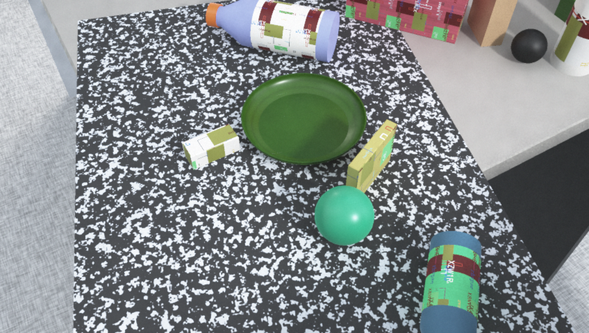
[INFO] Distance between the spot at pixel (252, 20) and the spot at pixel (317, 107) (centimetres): 13.8 centimeters
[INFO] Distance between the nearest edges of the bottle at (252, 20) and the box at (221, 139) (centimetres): 13.8 centimeters
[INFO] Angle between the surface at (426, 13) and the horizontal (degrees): 90°
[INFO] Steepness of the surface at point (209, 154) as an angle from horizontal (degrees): 90°
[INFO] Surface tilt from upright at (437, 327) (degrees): 50°
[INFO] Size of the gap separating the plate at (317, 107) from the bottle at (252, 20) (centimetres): 2.8 centimeters
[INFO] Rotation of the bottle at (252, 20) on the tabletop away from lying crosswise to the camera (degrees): 17°
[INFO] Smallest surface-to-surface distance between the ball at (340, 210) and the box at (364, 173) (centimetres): 0.5 centimeters
